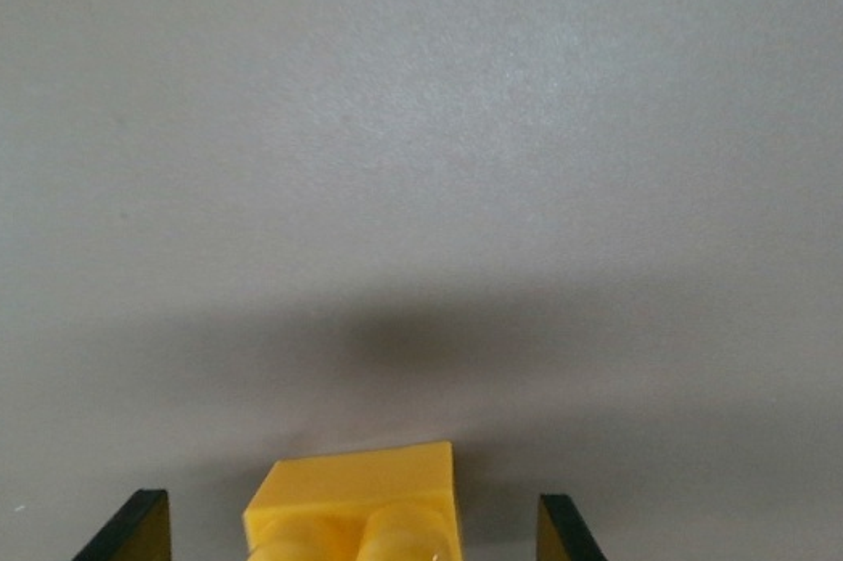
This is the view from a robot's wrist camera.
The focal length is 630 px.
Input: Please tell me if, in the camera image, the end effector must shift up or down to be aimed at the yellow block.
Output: down
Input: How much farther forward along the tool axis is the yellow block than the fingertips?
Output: 14 mm
